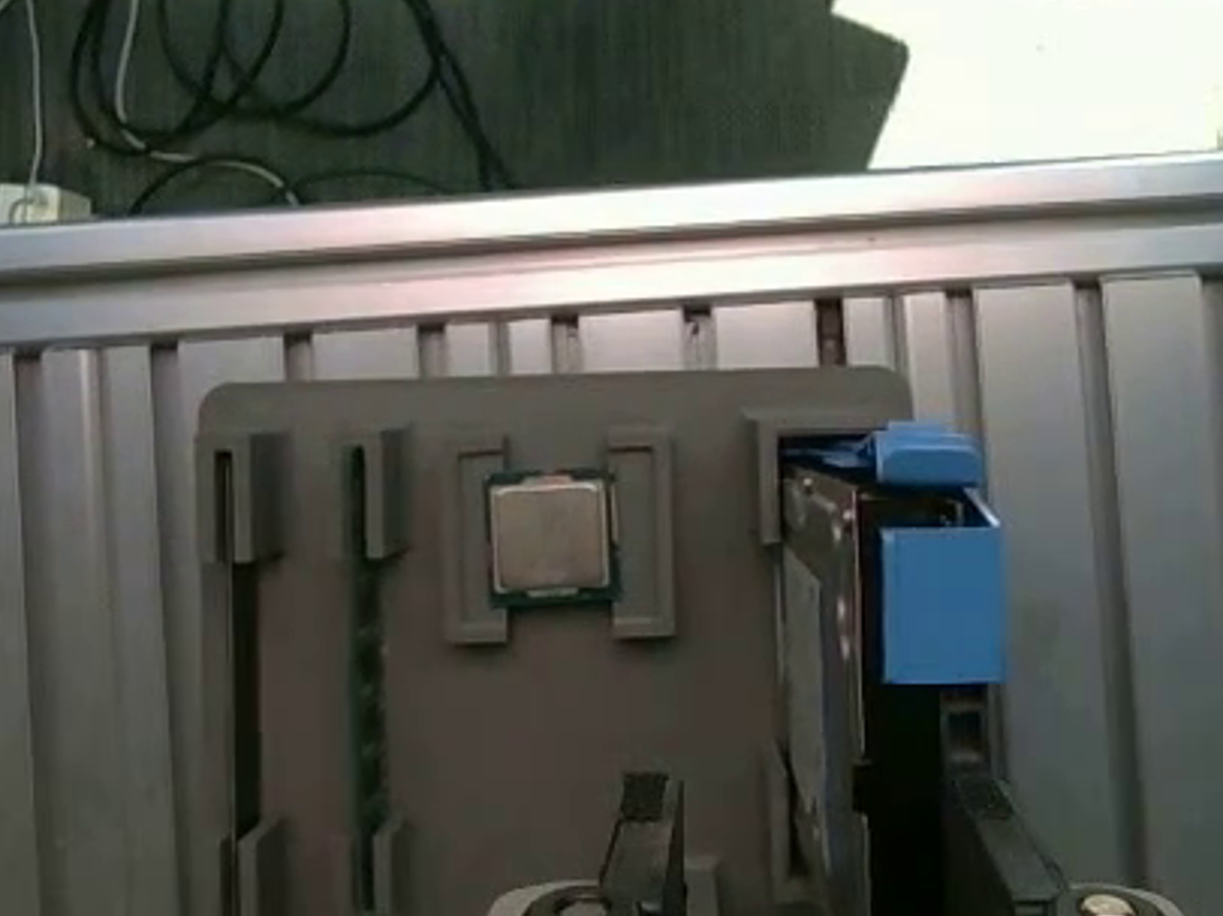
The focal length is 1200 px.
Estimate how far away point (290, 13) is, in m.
1.205
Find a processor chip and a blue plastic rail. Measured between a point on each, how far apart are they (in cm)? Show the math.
Processor chip: at (552, 537), depth ≈ 33.5 cm
Blue plastic rail: at (944, 583), depth ≈ 20.0 cm
Difference across the image ≈ 8.9 cm
Depth difference = 33.5 - 20.0 = 13.5 cm
Distance = √(difference across the image² + depth difference²) = √(8.9² + 13.5²) = 16.2 cm
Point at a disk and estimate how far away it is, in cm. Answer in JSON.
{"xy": [829, 652], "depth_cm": 22.9}
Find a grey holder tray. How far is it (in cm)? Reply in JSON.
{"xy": [329, 531], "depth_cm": 32.4}
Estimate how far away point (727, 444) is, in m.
0.349
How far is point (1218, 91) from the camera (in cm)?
123.4
